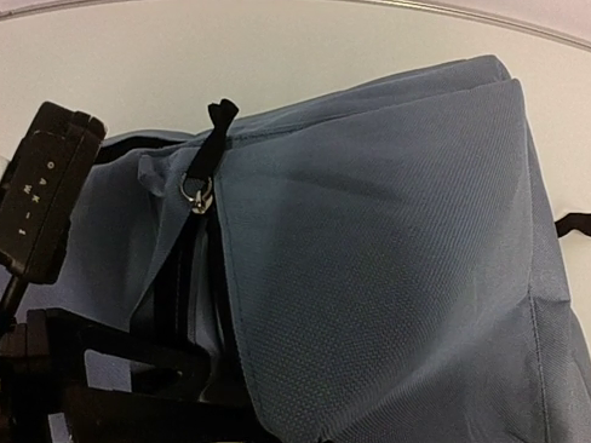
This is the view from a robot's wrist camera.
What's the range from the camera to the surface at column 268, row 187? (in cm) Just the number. 15.2
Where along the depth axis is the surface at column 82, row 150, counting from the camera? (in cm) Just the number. 11.2
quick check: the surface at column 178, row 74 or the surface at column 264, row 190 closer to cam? surface at column 264, row 190
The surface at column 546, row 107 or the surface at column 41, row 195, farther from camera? surface at column 546, row 107
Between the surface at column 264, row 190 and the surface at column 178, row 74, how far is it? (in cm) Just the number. 33.0
